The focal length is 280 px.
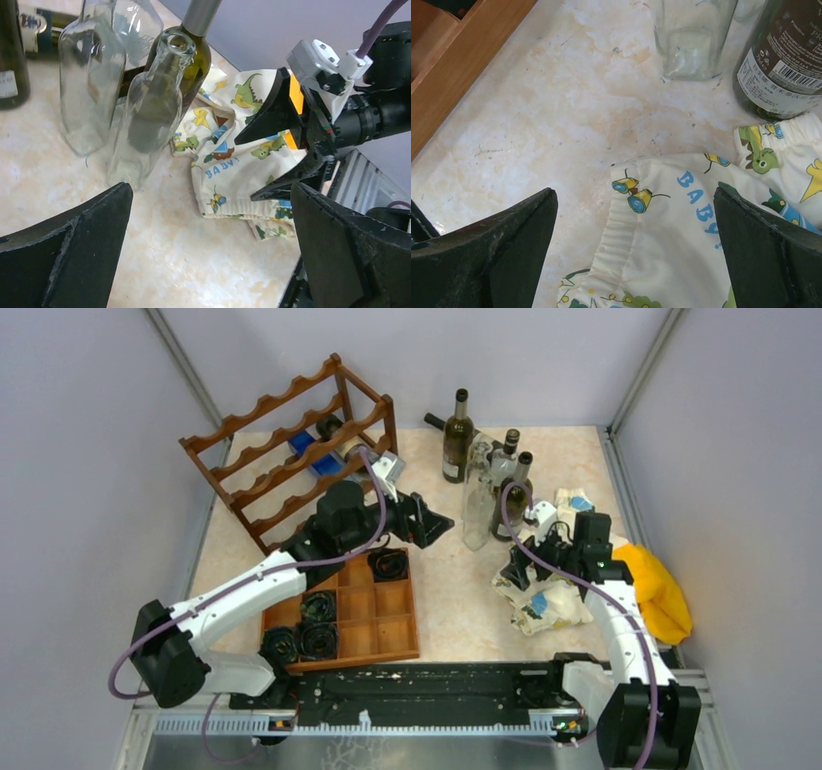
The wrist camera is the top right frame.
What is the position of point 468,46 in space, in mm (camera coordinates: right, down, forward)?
(-144, -104, 284)

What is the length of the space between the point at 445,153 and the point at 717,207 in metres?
0.295

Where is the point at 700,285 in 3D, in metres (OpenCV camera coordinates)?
(0.059, 0.093, 0.189)

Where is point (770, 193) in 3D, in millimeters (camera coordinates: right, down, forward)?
(122, 31, 208)

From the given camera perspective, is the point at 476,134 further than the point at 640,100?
Yes

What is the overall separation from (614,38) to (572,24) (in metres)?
0.050

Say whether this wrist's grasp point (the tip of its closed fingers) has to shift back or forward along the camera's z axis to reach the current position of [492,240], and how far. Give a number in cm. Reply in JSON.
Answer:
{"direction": "back", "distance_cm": 6.1}

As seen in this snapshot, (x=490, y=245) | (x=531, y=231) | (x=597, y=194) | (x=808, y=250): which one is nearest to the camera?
(x=808, y=250)

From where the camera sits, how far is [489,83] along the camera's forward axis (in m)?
0.313

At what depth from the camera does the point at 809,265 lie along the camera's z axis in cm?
6.2

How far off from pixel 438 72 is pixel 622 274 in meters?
0.250

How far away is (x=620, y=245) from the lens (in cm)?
21.7

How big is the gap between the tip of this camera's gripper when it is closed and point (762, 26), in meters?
0.123

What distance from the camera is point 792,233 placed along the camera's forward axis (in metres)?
0.081

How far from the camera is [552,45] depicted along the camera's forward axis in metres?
0.303

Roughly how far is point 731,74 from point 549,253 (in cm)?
24.7

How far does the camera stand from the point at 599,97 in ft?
0.932

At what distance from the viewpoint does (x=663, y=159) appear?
9.10 inches

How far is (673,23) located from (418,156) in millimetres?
307

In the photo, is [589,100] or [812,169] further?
[589,100]

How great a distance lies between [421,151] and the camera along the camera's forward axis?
320 millimetres

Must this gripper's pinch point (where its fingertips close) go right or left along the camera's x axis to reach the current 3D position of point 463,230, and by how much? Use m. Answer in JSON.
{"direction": "left", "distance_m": 0.059}

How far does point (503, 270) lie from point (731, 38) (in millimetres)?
272

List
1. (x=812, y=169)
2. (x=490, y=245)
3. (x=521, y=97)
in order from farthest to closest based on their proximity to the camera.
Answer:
(x=521, y=97) > (x=812, y=169) > (x=490, y=245)

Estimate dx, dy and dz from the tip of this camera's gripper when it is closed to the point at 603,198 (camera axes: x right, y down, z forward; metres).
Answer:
(-0.023, 0.022, 0.123)

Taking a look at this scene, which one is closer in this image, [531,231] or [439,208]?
[531,231]

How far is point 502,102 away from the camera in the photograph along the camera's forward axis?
30.7 cm
